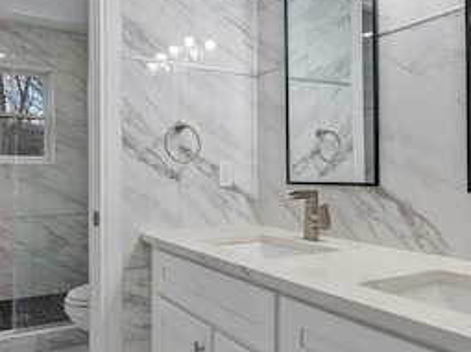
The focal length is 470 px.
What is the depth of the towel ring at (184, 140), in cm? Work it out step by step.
Edge pixels: (182, 121), (182, 165)
Real span ≈ 18.3 cm
Apparent span = 165 - 121 = 44 px
Depth = focal length × real span / apparent span = 470 × 18.3 / 44 = 195.5 cm
